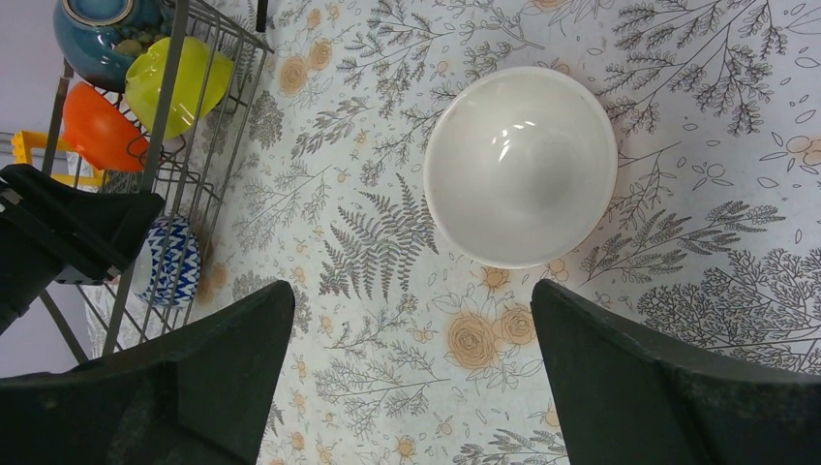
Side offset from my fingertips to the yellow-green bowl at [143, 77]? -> left: 0.251 m
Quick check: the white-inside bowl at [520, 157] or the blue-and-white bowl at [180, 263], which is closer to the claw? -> the white-inside bowl
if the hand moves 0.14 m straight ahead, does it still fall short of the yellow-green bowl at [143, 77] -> yes
